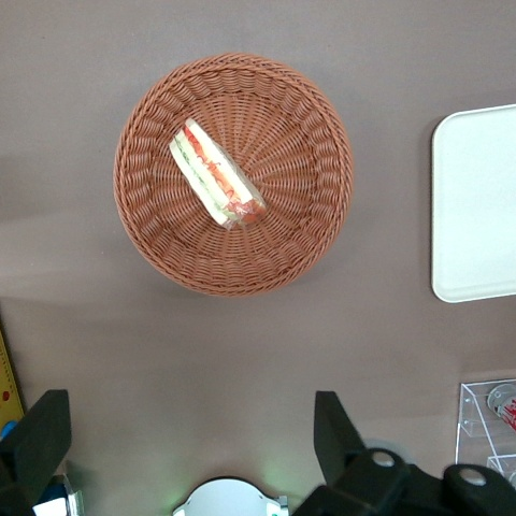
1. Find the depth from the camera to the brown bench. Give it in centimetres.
I can't see the brown bench here.
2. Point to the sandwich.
(214, 171)
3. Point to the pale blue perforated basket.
I don't see the pale blue perforated basket anywhere in the frame.
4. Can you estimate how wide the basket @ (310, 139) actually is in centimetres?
~29.0 centimeters
